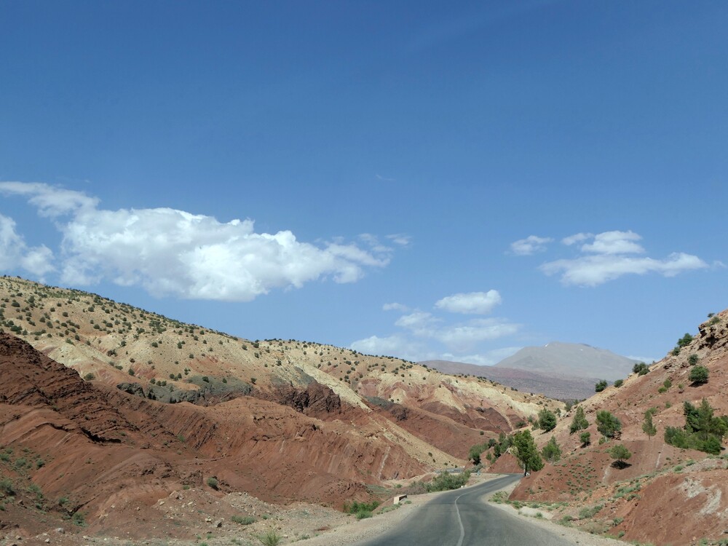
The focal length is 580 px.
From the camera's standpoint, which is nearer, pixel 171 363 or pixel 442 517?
pixel 442 517

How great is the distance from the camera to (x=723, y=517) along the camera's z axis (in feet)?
55.0

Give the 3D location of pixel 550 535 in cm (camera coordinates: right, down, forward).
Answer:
(693, 974, 2155)

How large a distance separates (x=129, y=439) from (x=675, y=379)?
2096 inches

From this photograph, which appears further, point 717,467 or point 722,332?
point 722,332

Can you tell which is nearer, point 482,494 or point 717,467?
point 717,467

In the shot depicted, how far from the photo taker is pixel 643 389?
63.8m

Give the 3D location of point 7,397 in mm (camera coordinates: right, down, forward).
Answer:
(-20514, 7145, 33406)

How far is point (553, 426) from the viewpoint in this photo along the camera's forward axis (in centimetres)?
7288

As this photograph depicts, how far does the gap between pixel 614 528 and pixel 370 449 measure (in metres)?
46.8

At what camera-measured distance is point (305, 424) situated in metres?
60.9

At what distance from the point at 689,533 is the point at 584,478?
22586 millimetres

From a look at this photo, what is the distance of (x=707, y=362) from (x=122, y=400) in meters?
56.0

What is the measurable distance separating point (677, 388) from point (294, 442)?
38.0 metres

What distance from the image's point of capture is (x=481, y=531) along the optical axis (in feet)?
73.2

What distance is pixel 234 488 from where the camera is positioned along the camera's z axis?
36656 mm

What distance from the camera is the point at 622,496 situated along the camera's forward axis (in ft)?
82.1

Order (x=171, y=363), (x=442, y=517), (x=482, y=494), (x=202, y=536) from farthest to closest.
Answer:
(x=171, y=363)
(x=482, y=494)
(x=442, y=517)
(x=202, y=536)

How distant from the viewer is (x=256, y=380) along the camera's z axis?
77.3 metres

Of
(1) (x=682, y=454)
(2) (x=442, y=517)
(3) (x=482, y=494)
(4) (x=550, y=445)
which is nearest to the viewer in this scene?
(2) (x=442, y=517)

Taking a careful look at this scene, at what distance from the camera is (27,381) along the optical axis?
1377 inches

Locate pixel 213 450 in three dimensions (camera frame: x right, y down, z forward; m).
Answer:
(-13.92, 16.41, 53.72)

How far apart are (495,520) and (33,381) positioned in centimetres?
2831
